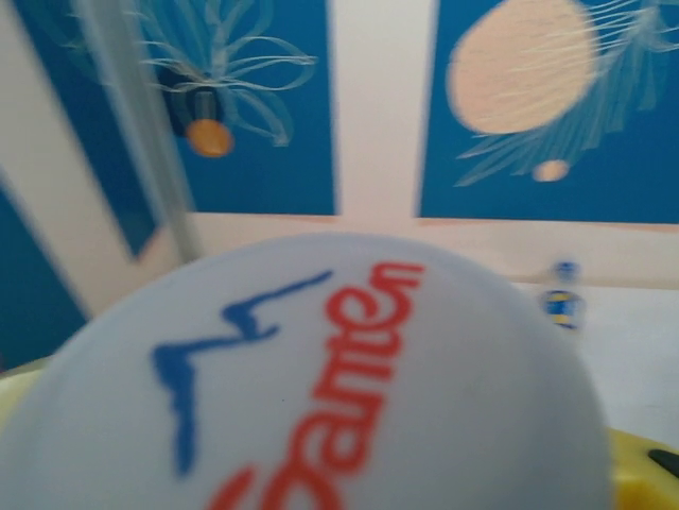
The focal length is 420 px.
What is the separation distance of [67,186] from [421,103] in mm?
445

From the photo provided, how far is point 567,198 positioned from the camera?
0.627 m

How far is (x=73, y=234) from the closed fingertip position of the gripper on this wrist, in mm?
498

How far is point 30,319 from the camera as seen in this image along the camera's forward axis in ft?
1.378

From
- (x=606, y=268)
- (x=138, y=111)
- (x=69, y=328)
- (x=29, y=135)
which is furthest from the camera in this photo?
(x=606, y=268)

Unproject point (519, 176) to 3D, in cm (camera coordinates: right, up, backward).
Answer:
(26.4, 11.4, -61.3)

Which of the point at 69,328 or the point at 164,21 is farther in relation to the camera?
the point at 164,21

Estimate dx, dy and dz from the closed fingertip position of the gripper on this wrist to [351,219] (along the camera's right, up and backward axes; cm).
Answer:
(1.7, 9.2, -59.5)

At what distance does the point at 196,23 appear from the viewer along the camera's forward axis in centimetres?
51.7

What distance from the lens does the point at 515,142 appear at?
1.902 feet

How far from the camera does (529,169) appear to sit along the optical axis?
604 mm

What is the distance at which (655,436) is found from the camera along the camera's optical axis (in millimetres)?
515

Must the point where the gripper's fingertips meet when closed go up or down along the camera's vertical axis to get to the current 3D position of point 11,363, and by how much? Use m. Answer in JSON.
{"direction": "down", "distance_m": 0.071}

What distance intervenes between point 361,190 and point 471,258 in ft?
0.756

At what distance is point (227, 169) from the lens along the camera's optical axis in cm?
64.8

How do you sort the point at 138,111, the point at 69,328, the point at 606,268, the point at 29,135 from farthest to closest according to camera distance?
1. the point at 606,268
2. the point at 138,111
3. the point at 69,328
4. the point at 29,135

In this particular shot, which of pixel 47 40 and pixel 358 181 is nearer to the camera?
pixel 47 40

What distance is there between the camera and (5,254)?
1.285 feet

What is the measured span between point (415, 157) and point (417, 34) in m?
0.165

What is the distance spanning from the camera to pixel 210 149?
629 mm

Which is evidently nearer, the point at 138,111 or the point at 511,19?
the point at 511,19

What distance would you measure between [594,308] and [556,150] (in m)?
0.278

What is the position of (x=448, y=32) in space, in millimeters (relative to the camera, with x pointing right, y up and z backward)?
(130, 267, -498)

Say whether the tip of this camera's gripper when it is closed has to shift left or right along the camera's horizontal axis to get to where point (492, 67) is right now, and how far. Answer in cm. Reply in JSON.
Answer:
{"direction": "right", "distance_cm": 19.0}

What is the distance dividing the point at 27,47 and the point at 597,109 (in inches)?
26.07

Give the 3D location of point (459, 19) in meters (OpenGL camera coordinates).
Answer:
(0.142, 0.277, -0.489)

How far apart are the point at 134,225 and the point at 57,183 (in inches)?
6.01
